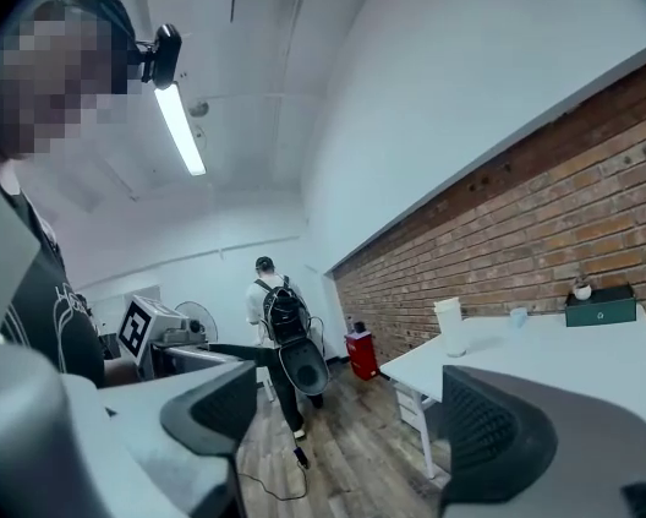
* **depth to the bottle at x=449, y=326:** 48.1cm
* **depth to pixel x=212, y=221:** 269.0cm
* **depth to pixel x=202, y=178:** 247.1cm
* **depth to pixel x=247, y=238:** 277.5cm
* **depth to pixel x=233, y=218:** 278.0cm
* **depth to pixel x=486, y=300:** 66.8cm
